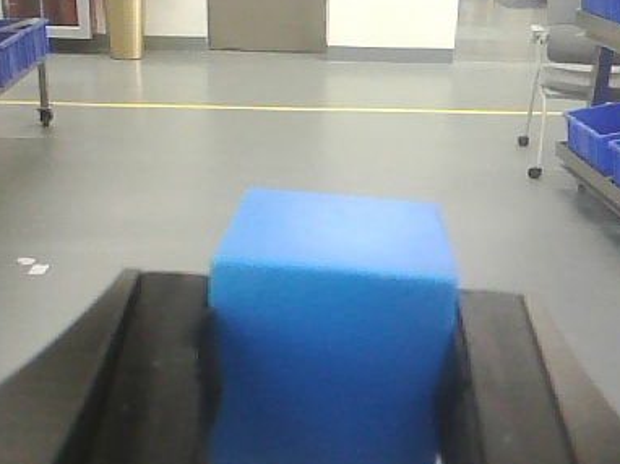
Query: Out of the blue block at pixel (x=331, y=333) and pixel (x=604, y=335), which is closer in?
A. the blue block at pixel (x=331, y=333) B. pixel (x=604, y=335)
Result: A
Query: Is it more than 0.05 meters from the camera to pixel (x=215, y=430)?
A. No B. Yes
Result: B
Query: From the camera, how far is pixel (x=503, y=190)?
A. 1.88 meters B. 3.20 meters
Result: B
